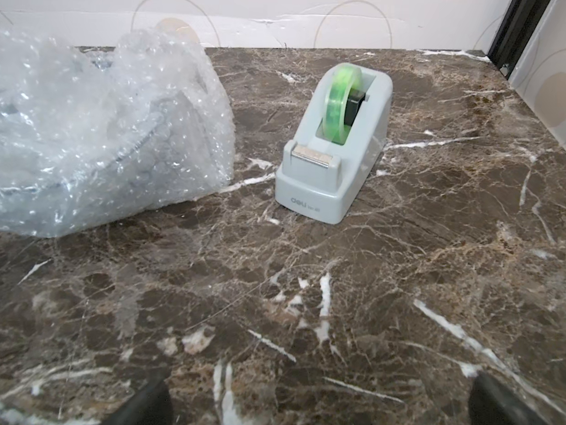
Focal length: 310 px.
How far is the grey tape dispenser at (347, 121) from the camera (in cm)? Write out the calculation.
Real size: about 11.9 cm
Opposite edges: (298, 213), (375, 70)
Apparent size = sqrt((375 - 298)^2 + (213 - 70)^2) = 162 px
Distance = focal length * real size / apparent size = 310 * 11.9 / 162 = 22.8 cm
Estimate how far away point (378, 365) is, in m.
0.16
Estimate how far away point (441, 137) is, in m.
0.28
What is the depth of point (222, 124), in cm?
17.5
